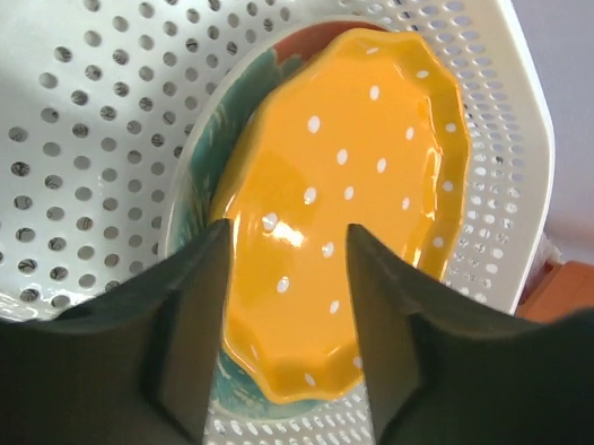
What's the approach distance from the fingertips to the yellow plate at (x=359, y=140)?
80 mm
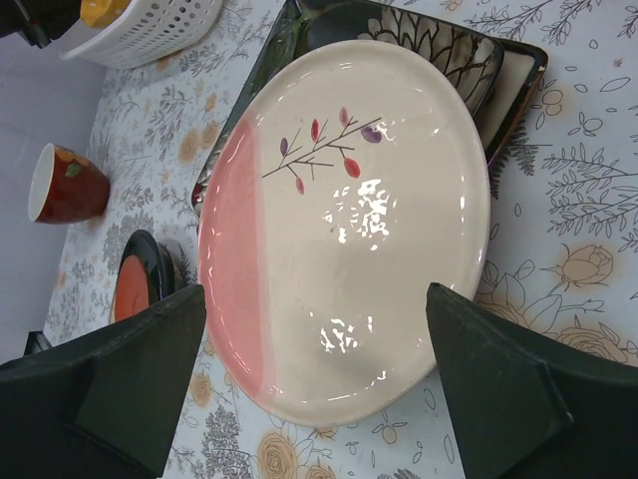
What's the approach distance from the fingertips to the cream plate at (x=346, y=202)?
68 mm
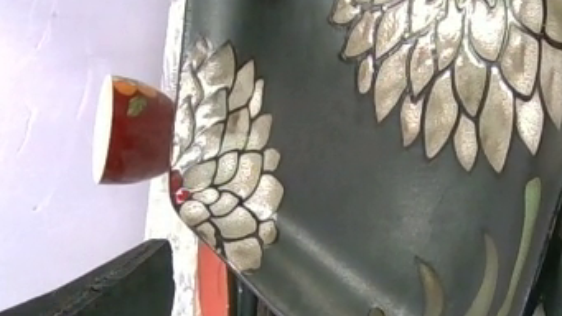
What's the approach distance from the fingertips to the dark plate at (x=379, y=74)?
69 mm
